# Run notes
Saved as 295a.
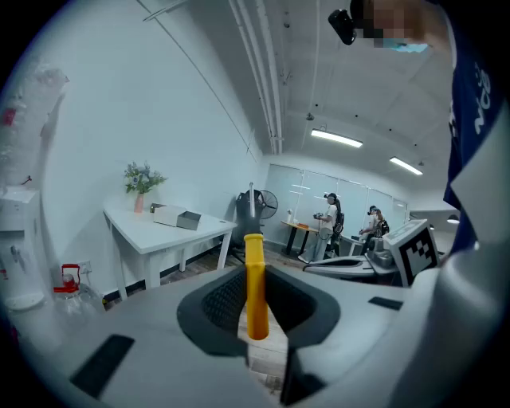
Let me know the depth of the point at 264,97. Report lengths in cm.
About 160 centimeters.
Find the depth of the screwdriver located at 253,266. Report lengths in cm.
About 10 centimeters.
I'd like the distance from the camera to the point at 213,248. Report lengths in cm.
About 206 centimeters.
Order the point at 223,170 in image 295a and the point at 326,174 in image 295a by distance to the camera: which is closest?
The point at 223,170 in image 295a.
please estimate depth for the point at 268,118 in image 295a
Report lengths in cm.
About 215 centimeters.
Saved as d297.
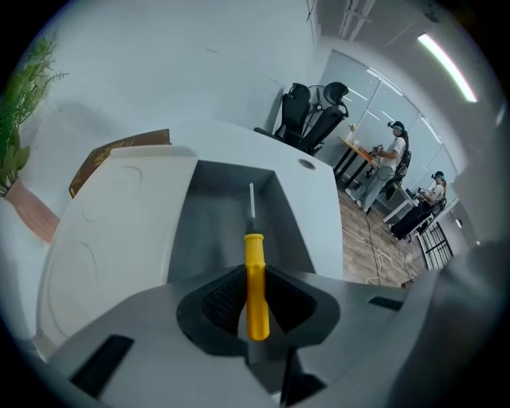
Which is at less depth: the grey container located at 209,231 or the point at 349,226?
The grey container located at 209,231.
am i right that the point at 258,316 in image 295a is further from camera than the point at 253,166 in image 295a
No.
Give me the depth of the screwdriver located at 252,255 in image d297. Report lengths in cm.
About 11 centimeters.
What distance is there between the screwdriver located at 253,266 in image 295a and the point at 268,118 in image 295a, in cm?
About 278 centimeters.
